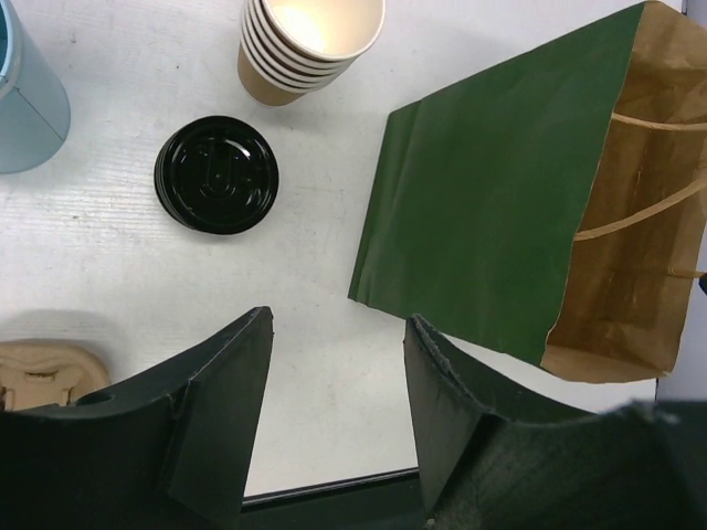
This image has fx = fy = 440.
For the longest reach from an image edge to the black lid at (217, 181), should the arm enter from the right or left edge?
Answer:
right
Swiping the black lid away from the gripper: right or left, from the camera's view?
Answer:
left
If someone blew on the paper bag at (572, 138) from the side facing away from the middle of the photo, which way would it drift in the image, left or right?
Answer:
left
